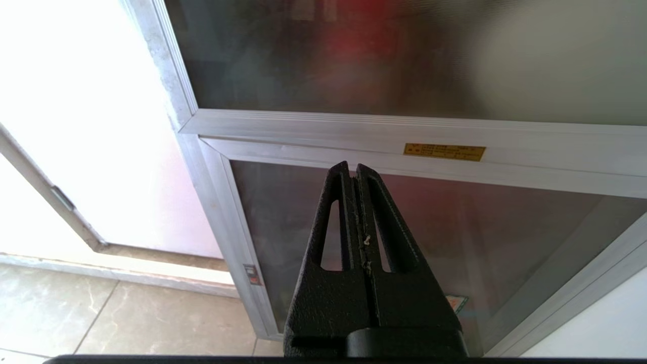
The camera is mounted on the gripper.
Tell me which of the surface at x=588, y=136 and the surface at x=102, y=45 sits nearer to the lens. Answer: The surface at x=588, y=136
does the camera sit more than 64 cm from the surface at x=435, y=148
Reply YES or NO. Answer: NO
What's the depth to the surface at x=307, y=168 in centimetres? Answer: 43.8 cm
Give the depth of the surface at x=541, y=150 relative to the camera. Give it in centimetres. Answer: 35.9 cm
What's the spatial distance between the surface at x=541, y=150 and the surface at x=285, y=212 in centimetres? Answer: 35.0 cm
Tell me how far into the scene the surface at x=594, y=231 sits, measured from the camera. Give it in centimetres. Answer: 44.3 cm
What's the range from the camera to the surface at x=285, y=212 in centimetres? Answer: 51.5 cm
